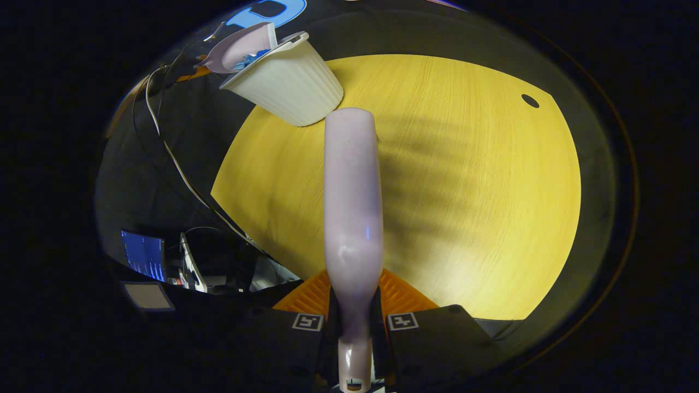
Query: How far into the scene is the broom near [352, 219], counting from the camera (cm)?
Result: It's 8.9 centimetres away.
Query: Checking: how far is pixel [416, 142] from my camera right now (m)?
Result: Roughly 0.246 metres.
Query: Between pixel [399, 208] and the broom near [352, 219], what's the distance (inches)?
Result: roughly 6.7 inches
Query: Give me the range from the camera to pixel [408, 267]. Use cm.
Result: Roughly 23.1 centimetres from the viewpoint.
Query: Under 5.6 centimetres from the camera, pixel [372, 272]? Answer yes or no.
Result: no
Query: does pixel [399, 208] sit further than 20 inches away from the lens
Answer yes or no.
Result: no
